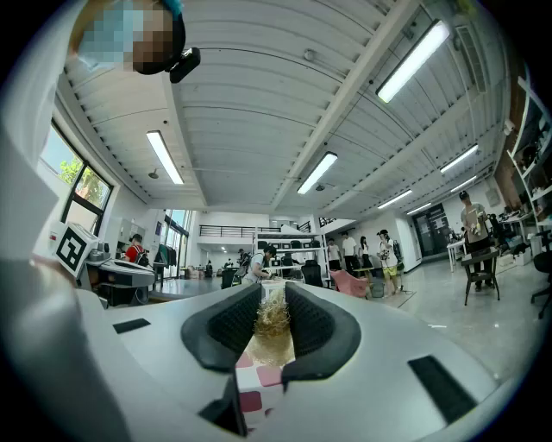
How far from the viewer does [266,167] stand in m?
2.458

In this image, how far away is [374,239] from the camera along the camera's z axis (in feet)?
14.902

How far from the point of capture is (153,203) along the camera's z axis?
2989 millimetres

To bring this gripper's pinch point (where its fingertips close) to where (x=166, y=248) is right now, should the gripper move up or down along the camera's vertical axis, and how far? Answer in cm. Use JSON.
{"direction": "down", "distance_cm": 99.7}

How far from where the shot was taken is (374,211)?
423.5 cm

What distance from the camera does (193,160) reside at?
1.998 m

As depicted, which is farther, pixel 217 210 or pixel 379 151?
pixel 217 210

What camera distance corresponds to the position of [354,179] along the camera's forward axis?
2867 mm

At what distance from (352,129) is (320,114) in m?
0.623

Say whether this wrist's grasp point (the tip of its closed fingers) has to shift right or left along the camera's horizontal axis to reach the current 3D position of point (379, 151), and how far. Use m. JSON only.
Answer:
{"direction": "right", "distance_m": 2.058}

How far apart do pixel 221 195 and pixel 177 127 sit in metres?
2.180

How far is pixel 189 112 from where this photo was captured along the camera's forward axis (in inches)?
48.91

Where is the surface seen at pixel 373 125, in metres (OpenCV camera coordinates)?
(1.560, -1.479, 1.506)

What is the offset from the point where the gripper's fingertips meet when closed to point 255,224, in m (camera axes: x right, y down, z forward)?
(-0.737, 0.150, 4.972)

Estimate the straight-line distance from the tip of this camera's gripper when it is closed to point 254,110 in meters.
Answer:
1.954

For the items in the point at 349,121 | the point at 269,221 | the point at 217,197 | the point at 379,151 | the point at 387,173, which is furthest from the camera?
the point at 269,221

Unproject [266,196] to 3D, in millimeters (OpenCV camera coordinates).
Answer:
(-235, -617, 3530)

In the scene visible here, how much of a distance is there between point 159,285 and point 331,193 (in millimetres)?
6028

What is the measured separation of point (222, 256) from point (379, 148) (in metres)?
5.975

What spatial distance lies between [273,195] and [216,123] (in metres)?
2.287

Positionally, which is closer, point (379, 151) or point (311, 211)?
point (379, 151)

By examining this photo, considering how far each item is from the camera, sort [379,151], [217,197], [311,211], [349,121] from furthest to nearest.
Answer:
[311,211] → [217,197] → [379,151] → [349,121]

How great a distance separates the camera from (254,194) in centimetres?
341.7

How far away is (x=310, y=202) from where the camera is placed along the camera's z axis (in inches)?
156.66

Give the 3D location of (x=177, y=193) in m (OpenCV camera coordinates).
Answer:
(-2.650, -0.683, 3.035)

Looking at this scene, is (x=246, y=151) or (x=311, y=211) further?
(x=311, y=211)

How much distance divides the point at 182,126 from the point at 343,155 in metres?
2.702
